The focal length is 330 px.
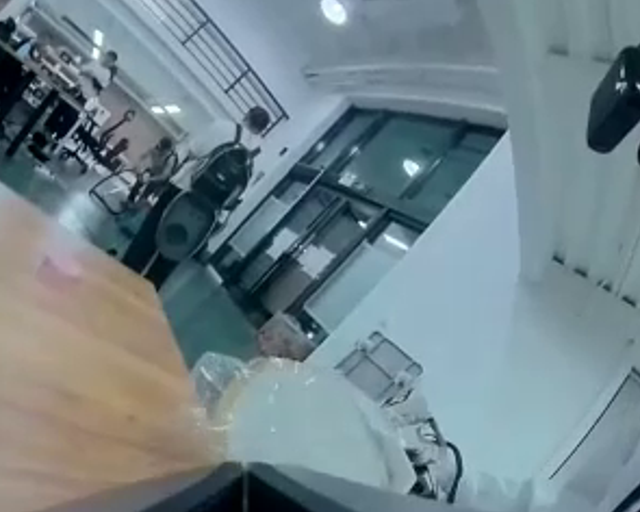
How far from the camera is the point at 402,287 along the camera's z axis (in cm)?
355.6

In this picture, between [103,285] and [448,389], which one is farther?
[448,389]

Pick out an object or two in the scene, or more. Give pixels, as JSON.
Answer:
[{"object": "slipper", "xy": [296, 408]}]

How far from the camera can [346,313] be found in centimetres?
420.1

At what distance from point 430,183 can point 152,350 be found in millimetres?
4795

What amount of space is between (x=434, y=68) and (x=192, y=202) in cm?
439.1

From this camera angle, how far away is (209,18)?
525.2 centimetres

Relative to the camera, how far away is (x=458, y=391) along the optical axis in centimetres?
271.1

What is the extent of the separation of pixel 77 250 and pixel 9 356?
494 mm

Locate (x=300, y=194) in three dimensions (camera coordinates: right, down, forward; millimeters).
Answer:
(-328, -1101, 5880)

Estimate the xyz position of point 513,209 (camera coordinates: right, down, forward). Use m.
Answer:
(2.071, -0.530, 3.467)

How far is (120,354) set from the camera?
0.48 meters

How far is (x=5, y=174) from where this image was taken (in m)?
1.72

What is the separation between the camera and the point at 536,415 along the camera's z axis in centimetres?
233.4

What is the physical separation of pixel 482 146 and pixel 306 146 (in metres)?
3.09

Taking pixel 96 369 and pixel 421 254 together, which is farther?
pixel 421 254

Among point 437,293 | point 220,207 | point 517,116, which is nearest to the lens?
point 517,116

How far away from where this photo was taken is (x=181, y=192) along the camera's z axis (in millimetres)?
2269
